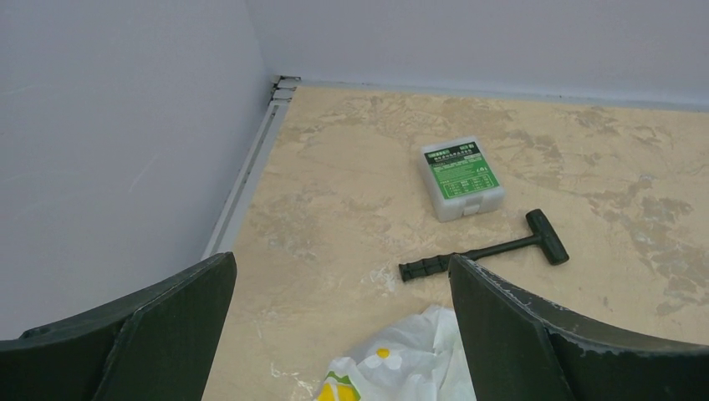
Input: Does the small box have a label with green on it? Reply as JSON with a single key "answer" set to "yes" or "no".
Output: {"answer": "yes"}
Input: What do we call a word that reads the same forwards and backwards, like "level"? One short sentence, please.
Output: It is called a palindrome.
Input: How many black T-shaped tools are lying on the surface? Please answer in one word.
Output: One
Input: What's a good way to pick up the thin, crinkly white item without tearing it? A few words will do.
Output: Gently pinch a loose fold
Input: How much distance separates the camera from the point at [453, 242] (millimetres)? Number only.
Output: 471
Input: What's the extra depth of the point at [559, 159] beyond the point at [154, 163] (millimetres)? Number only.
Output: 96
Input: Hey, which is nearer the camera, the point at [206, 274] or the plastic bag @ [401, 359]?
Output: point at [206, 274]
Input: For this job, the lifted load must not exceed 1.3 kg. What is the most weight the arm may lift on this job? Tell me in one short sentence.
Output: The arm may lift at most 1.3 kg.
